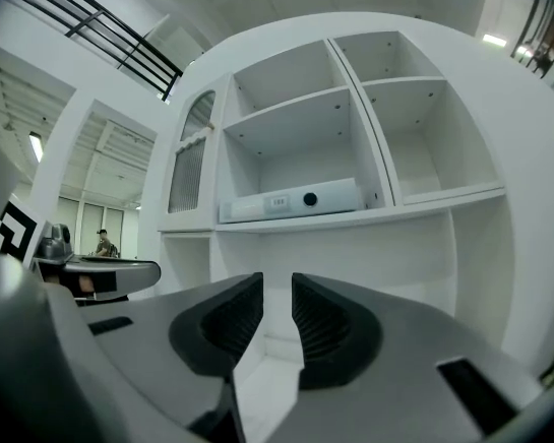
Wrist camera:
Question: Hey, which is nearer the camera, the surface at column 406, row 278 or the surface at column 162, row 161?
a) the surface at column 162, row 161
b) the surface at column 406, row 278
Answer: b)

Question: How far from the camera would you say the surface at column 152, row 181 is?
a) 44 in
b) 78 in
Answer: a)

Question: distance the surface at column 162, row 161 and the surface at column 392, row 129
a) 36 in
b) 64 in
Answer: b)

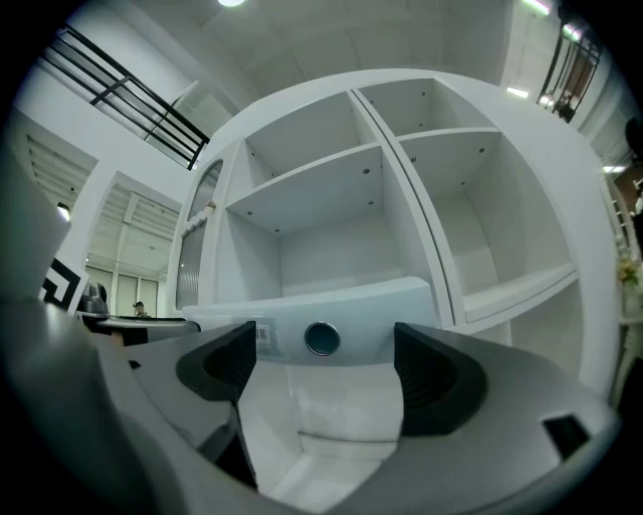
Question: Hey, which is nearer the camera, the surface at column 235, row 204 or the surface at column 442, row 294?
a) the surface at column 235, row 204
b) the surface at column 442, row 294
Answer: b)

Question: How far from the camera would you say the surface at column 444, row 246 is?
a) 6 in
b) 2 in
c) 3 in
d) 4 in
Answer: a)

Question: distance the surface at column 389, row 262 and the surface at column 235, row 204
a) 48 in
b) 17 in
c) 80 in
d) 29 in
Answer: b)

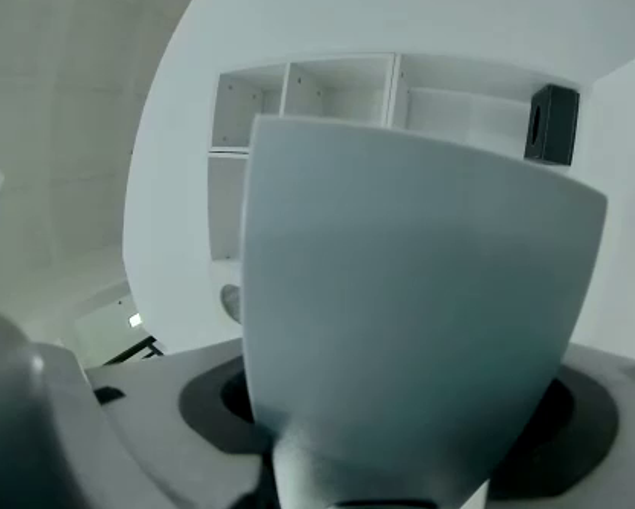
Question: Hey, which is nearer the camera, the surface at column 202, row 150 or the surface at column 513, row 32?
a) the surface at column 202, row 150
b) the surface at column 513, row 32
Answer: b)

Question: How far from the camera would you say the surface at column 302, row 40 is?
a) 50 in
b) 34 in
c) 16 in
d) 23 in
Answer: d)

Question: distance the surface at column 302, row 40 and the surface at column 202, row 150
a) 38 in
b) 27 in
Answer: b)

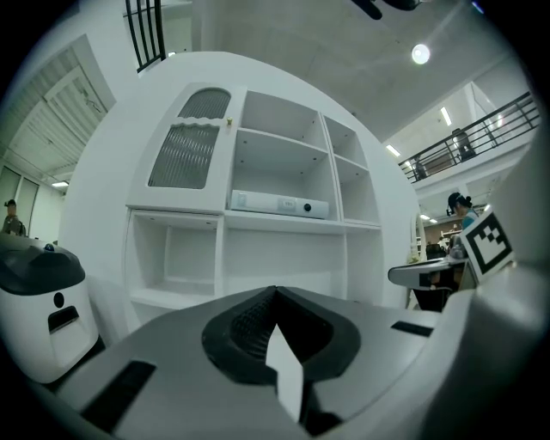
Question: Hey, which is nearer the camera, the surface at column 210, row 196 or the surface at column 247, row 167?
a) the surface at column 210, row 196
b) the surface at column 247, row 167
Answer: a)

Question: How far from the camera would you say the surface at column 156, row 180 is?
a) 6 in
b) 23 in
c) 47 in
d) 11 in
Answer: d)

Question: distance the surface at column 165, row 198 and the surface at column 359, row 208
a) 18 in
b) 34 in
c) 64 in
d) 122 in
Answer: b)

